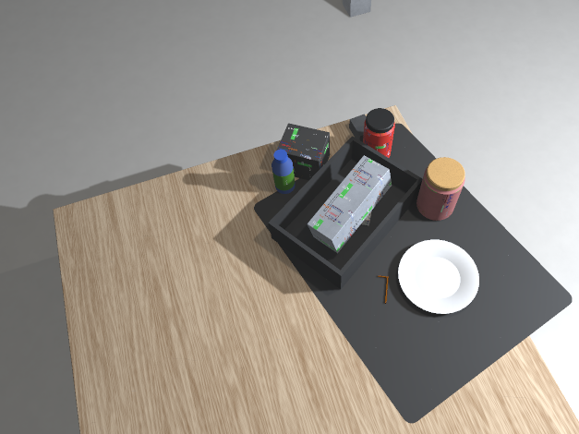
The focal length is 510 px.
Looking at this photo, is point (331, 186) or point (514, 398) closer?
point (514, 398)

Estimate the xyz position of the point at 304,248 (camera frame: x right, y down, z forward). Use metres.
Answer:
(0.032, 0.067, 1.080)

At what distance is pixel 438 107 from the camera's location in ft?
6.910

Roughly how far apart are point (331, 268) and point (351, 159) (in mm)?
337

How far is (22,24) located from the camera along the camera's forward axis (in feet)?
8.329

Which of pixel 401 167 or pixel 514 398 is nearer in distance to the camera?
pixel 514 398

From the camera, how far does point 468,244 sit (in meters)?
1.137

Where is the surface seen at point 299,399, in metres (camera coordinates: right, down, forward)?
(0.020, 0.356, 1.004)

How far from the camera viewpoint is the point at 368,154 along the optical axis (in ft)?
3.963

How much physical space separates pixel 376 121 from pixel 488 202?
90.8 cm

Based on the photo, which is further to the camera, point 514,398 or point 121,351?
point 121,351

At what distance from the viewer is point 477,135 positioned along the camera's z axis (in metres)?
2.022

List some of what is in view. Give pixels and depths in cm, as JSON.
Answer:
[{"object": "jar", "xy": [440, 188], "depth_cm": 106.1}, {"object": "box", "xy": [350, 203], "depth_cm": 109.0}, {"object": "bottle", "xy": [283, 172], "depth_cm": 116.2}]

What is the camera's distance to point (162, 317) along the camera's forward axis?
3.643ft

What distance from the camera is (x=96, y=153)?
6.939ft

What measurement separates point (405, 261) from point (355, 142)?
305mm

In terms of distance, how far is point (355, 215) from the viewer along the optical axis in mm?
1092

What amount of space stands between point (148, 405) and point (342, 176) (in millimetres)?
658
